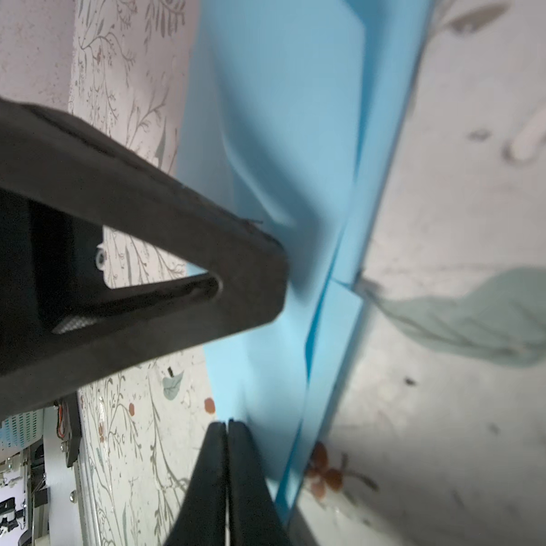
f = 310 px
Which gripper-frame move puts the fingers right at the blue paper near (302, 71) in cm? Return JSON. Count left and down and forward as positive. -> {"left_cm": -1.9, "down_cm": -9.4, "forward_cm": 2.5}
